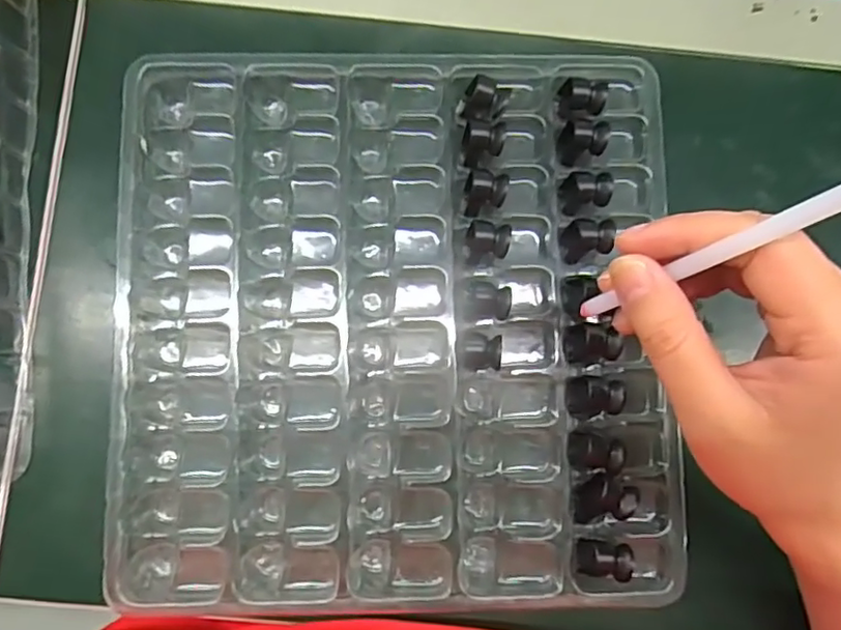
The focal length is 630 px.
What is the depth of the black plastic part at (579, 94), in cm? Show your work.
Endpoints: (557, 94), (607, 94)
True size ≈ 2.4 cm
Size in the image = 607 − 557 = 50 px
Distance from the camera = focal length × true size ÷ size in the image = 630 × 2.4 ÷ 50 = 30.2 cm
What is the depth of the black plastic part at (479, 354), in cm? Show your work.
Endpoints: (461, 352), (502, 351)
True size ≈ 1.8 cm
Size in the image = √((502 − 461)² + (352 − 351)²) = 41 px
Distance from the camera = focal length × true size ÷ size in the image = 630 × 1.8 ÷ 41 = 27.7 cm
